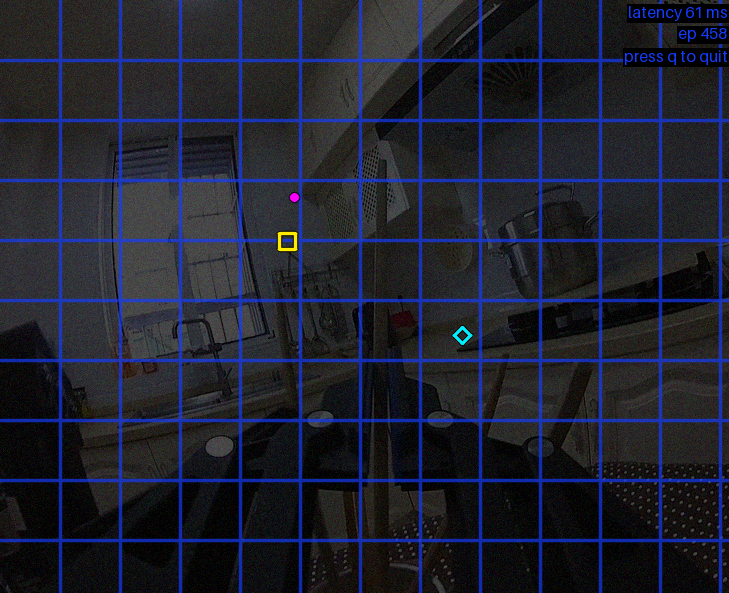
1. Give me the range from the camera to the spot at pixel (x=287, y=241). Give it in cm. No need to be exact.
180 centimeters.
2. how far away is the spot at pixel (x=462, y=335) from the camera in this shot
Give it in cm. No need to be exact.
120 centimeters.
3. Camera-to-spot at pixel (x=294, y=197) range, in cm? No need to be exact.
187 centimeters.
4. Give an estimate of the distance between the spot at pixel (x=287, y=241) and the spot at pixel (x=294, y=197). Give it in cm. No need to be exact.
29 centimeters.
